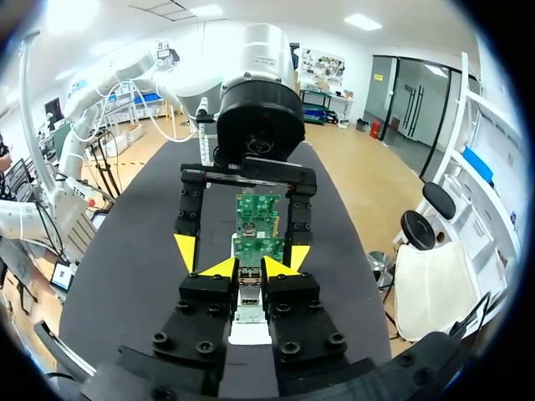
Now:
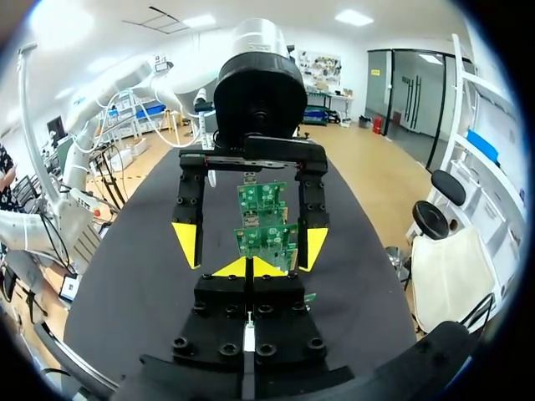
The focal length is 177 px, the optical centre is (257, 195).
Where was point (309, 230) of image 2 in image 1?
[293, 247]
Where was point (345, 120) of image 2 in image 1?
[343, 121]
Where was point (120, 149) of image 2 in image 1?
[116, 134]
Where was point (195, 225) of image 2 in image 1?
[194, 237]
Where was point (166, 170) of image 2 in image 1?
[162, 161]
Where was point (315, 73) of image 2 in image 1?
[317, 72]
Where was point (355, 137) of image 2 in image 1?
[351, 139]
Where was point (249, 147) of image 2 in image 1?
[246, 168]
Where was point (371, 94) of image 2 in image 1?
[372, 98]
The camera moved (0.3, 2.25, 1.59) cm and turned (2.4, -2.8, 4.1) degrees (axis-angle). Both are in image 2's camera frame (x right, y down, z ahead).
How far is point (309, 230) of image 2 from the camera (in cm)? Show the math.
Same point in image 1: (293, 247)
Lens distortion: small
With the camera's turn undone = (293, 247) rotated by (-2.4, 2.8, -4.1) degrees = (307, 253)
Disparity in y = 253 - 230 = 23 px
Pixels from centre = 253 - 195 = 58 px
Depth = (focal length · move down - pixels from centre · move ahead) / disparity = (177 · 2.25 - 58 · 1.59) / 23 = (398.25 - 92.22) / 23 = 306.03 / 23 = 13.3 cm
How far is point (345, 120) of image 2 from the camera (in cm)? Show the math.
Same point in image 1: (343, 121)
Lens distortion: too large to triangulate
Depth ≈ 344.7 cm
